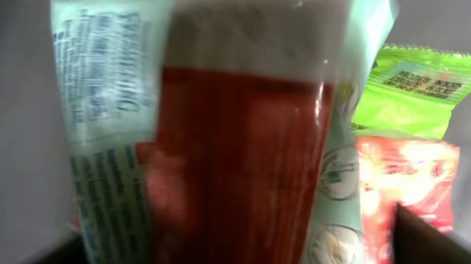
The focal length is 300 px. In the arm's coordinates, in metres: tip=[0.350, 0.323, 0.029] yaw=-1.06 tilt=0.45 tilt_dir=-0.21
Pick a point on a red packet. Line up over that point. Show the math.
Red packet: pixel (407, 167)
Spot straight below the gripper: (259, 219)
Error right in the picture ≈ 0.039 m
Error up in the picture ≈ 0.019 m
Picture right, in the arm's axes = (cos(yaw), sin(yaw)) = (cos(-1.06), sin(-1.06)) = (0.489, -0.872)
Picture up, in the arm's axes = (-sin(yaw), cos(yaw)) = (0.872, 0.489)
Move = error right × picture right + error up × picture up = 0.039 × (0.489, -0.872) + 0.019 × (0.872, 0.489) = (0.036, -0.025) m
New position = tip + move = (0.350, 0.323) + (0.036, -0.025) = (0.386, 0.298) m
Distance to move = √(0.036² + (-0.025)²) = 0.044 m
Already lined up (within 0.02 m)? 0.044 ≥ 0.02, so no
